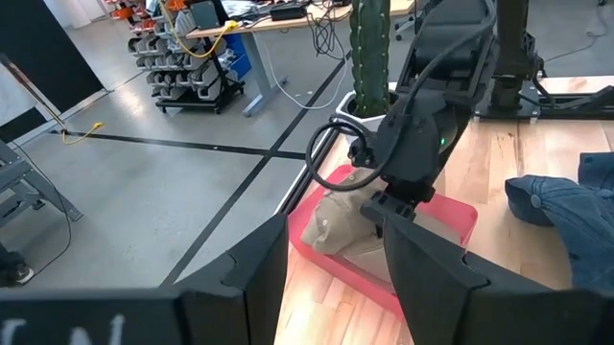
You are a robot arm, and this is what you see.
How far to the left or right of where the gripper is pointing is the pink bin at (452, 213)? 21.1 centimeters to the right
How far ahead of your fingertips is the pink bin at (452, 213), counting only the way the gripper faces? 33.8 centimeters
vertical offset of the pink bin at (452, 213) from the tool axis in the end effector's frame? 16.5 centimeters down
